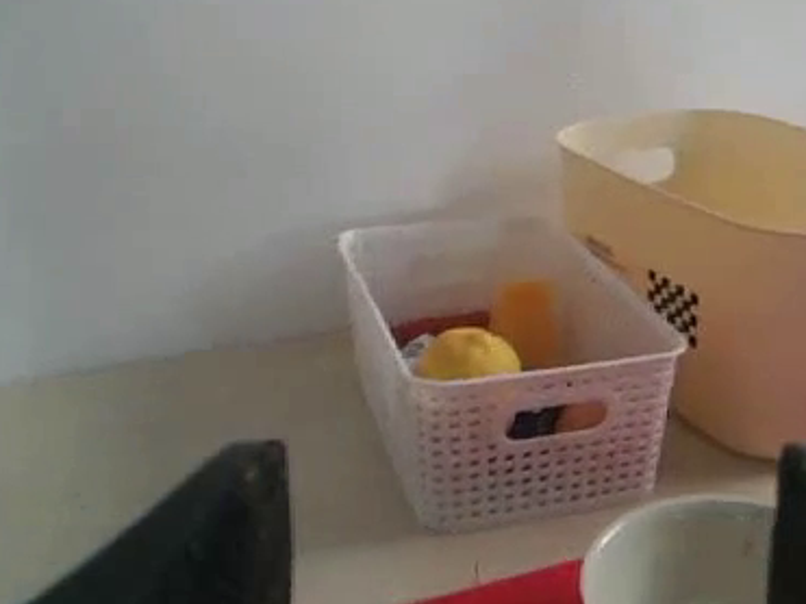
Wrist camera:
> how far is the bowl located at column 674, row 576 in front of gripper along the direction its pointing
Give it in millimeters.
273
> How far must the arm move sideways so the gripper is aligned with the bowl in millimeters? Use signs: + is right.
60
